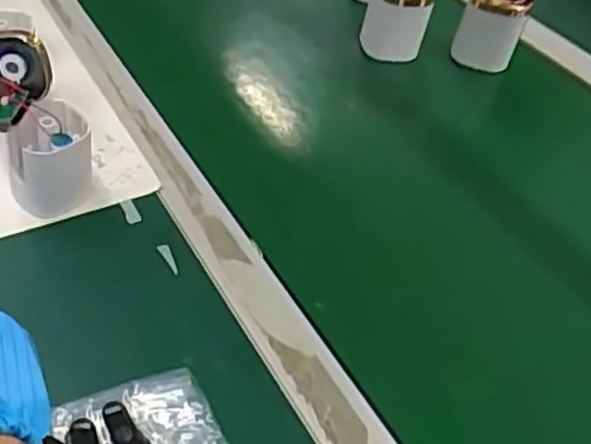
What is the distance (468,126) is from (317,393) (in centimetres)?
38.0

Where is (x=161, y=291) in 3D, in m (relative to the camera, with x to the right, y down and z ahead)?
(-0.099, 0.050, 0.527)

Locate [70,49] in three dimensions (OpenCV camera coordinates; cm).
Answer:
(-21.3, -16.3, 64.8)

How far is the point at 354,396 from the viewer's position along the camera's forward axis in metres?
0.458

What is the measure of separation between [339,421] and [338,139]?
14.49 inches

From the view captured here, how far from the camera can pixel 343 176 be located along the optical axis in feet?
2.535

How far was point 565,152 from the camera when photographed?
2.394 ft

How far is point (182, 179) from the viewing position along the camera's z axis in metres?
0.553

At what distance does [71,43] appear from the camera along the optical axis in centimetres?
66.9

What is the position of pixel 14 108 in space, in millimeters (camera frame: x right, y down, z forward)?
(-192, -76, 466)

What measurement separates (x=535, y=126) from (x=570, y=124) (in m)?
0.030

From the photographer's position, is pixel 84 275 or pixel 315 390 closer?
pixel 315 390

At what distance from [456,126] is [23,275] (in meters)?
0.441

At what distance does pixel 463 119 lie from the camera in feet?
2.429

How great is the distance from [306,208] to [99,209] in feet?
1.044

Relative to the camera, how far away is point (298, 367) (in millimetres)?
464

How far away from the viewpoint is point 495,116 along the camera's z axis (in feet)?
2.437

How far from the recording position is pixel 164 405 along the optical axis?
414mm

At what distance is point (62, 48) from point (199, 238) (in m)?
0.258
